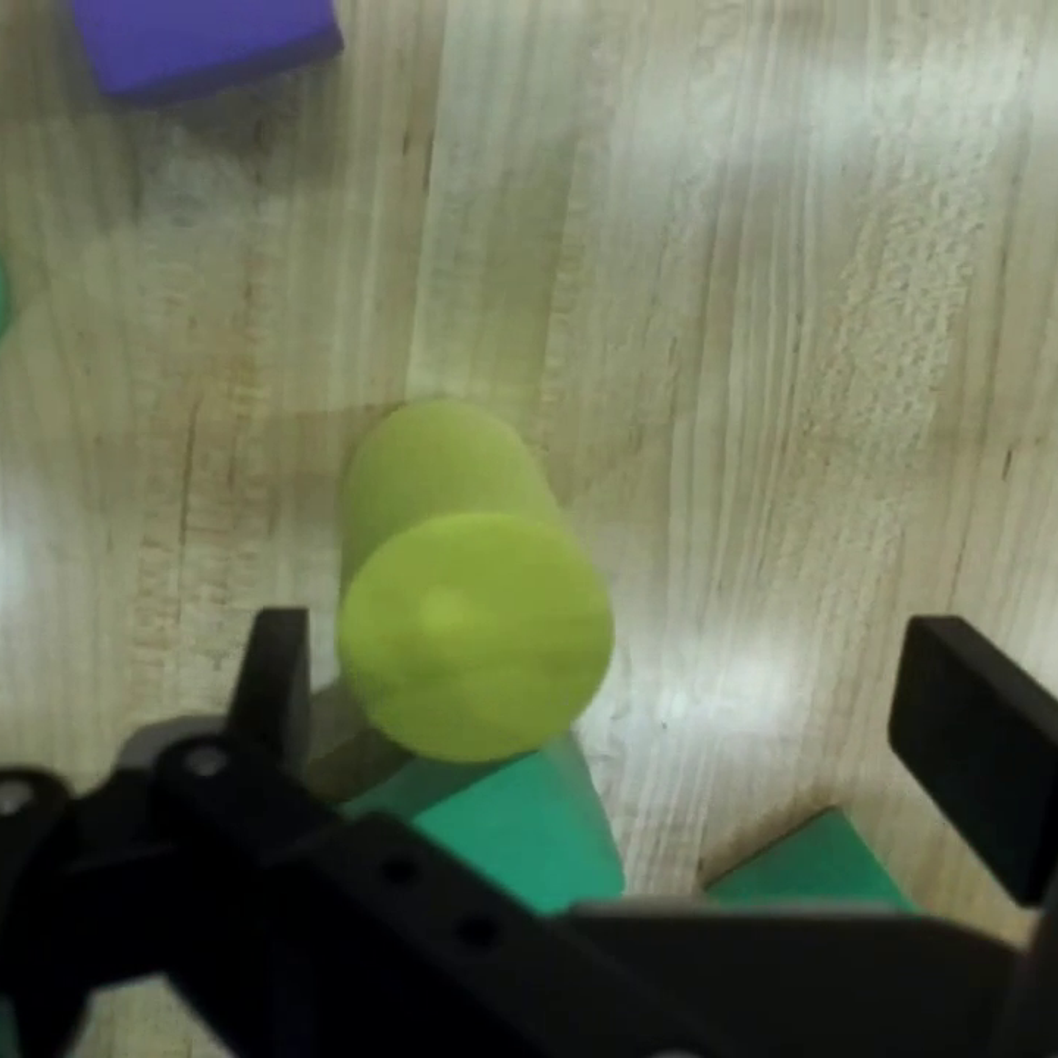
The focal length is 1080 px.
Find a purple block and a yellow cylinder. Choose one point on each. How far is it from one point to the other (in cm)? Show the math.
Purple block: pixel (178, 49), depth: about 15.8 cm
Yellow cylinder: pixel (472, 600), depth: about 14.5 cm
Difference in the image plane: about 9.0 cm
Depth difference = 15.8 - 14.5 = 1.3 cm
Straight-line distance = sqrt(difference in the image plane^2 + depth difference^2) = sqrt(9.0^2 + 1.3^2) = 9.1 cm
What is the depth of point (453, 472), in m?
0.162
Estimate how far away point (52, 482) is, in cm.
22.0
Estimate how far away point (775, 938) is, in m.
0.091
